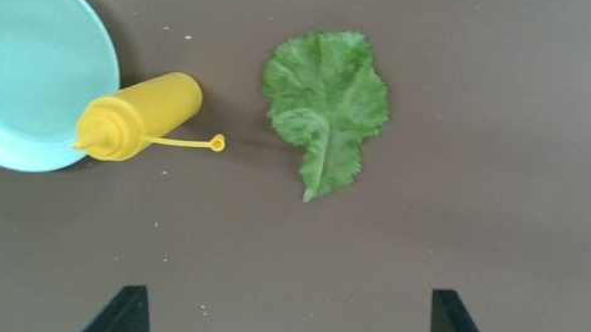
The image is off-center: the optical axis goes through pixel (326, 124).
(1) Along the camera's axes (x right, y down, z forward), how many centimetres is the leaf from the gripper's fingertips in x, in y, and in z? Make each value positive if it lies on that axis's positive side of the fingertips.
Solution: (0.9, -9.2, 29.2)
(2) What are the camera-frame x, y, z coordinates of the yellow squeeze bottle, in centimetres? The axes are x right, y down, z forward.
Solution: (-14.1, -0.1, 33.0)
